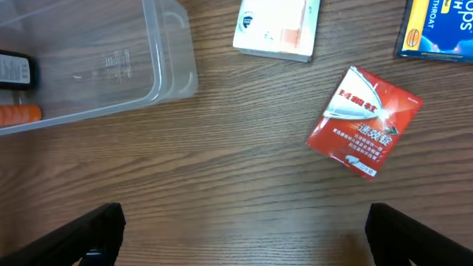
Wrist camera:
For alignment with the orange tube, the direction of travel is left.
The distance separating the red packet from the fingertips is 0.19 m.
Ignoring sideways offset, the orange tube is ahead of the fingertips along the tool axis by 0.25 m.
